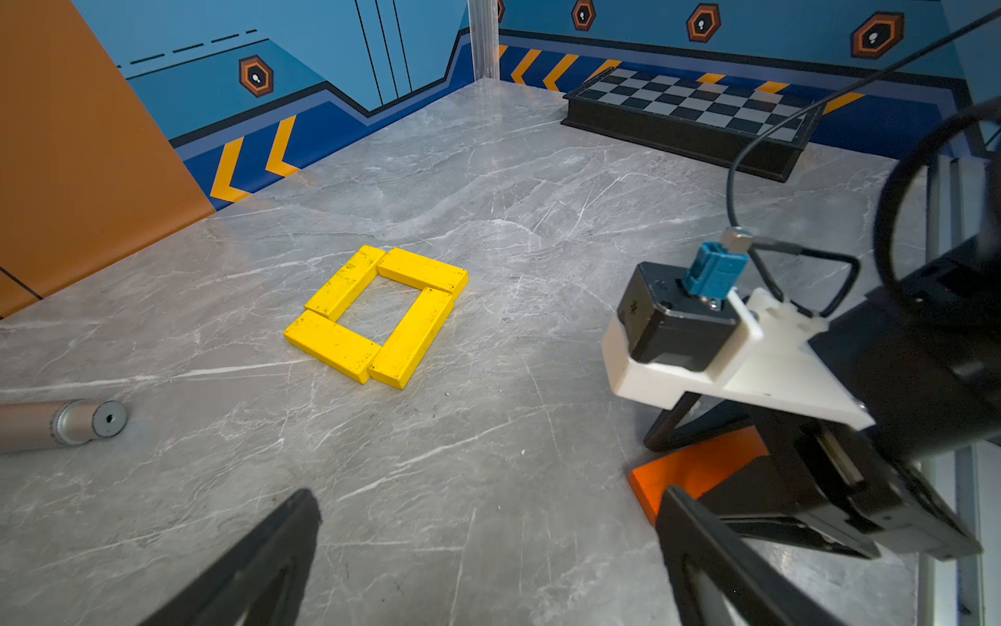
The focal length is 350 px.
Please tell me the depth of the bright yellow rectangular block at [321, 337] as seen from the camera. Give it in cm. 30.0 cm.
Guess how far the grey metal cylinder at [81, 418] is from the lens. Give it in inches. 9.9 in.
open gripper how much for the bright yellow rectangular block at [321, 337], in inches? 1.2 in.
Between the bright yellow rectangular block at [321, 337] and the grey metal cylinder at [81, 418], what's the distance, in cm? 16.5 cm.
